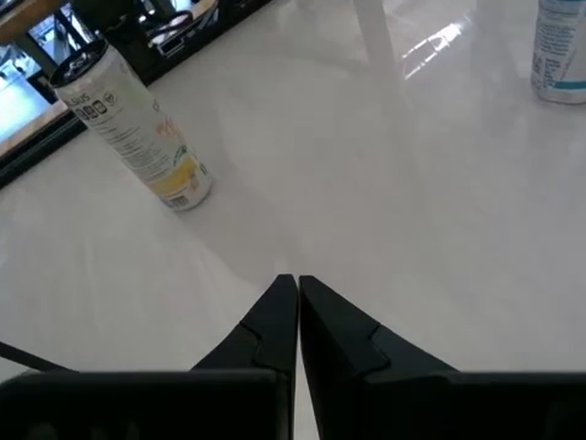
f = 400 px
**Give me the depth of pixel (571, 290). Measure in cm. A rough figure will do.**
It's roughly 23 cm from the lens.

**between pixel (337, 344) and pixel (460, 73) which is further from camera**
Probably pixel (460, 73).

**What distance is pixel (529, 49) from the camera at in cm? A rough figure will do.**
Roughly 35 cm.

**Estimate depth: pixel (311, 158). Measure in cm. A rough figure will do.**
Its depth is about 37 cm.

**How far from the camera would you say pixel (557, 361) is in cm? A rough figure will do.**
Depth: 21 cm.

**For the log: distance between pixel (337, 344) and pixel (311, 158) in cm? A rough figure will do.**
Estimated: 31 cm.

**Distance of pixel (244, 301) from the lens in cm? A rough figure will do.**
Depth: 30 cm.

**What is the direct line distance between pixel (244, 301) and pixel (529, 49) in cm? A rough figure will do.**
32 cm or so.

